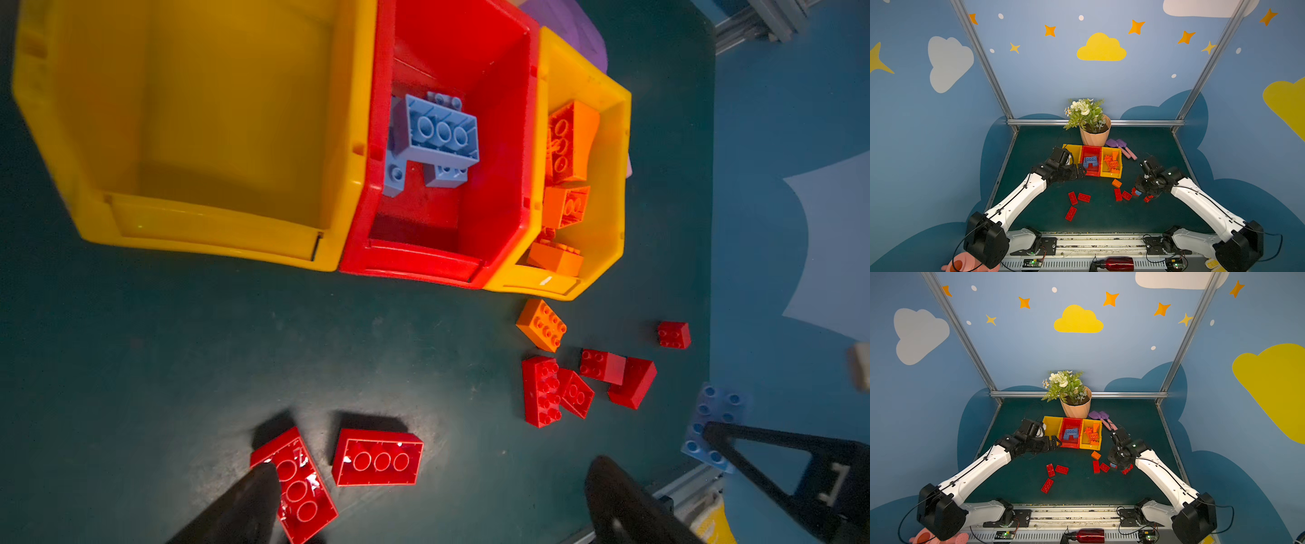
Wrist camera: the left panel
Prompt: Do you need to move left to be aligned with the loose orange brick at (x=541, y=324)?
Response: No.

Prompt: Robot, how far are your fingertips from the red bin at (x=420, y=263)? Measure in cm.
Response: 14.3 cm.

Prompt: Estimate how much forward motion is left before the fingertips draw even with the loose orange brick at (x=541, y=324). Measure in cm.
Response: 19.7 cm.

